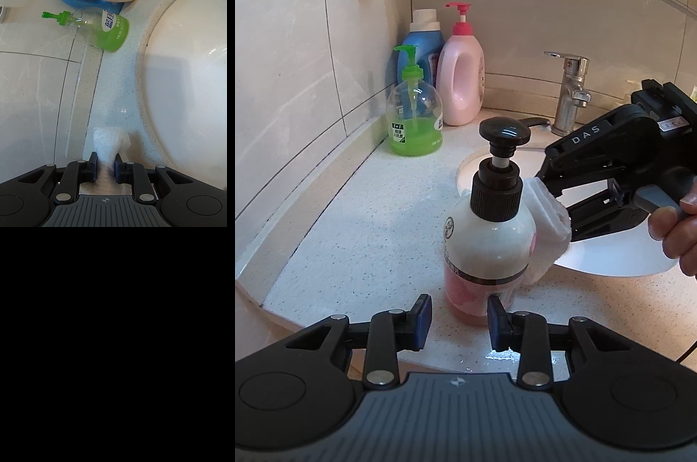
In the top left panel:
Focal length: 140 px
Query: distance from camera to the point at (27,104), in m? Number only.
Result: 0.294
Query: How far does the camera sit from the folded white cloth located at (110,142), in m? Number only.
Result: 0.131
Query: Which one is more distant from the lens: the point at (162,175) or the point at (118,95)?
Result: point at (118,95)
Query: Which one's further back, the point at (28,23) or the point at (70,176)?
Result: point at (28,23)
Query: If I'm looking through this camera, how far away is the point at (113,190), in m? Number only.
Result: 0.104
